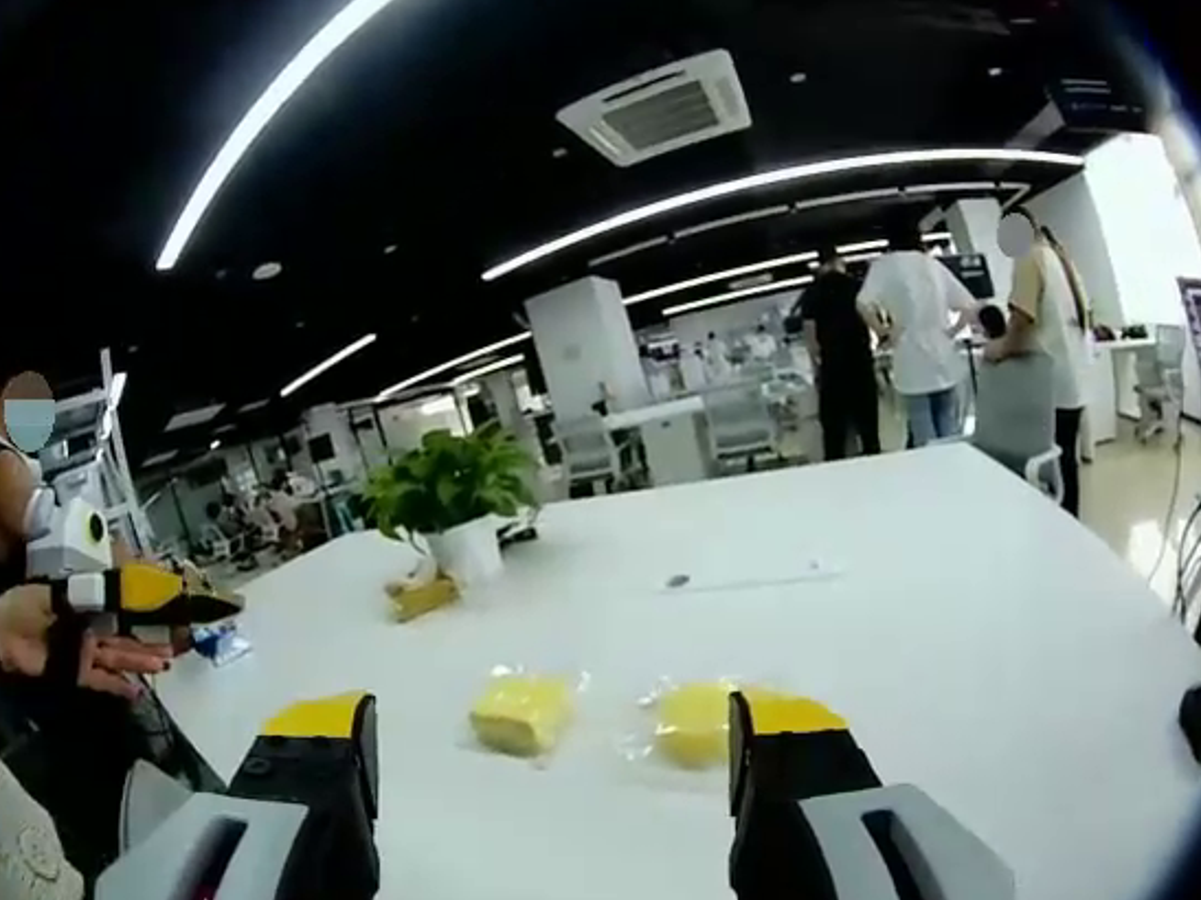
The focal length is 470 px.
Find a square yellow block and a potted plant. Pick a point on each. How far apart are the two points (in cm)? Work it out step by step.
Square yellow block: at (519, 716), depth: about 41.6 cm
Potted plant: at (442, 492), depth: about 81.8 cm
Offset in the image plane: about 27.4 cm
Depth offset = 81.8 - 41.6 = 40.2 cm
Distance = sqrt(offset in the image plane^2 + depth offset^2) = sqrt(27.4^2 + 40.2^2) = 48.6 cm
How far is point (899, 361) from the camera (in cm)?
171.3
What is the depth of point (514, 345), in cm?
569.3
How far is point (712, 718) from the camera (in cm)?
34.0
